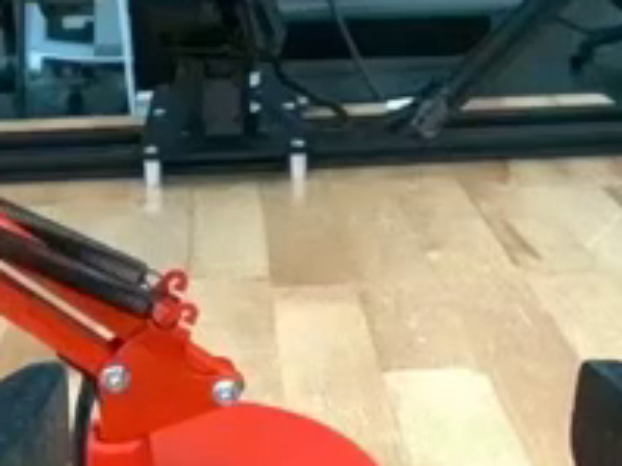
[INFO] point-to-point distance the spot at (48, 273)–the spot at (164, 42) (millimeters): 456
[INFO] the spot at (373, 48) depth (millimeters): 1107
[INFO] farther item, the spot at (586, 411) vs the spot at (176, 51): spot at (176, 51)
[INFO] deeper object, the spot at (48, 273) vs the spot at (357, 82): spot at (357, 82)
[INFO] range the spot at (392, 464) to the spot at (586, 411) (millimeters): 306
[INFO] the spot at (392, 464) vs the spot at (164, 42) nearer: spot at (392, 464)
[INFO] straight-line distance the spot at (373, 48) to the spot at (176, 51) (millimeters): 416
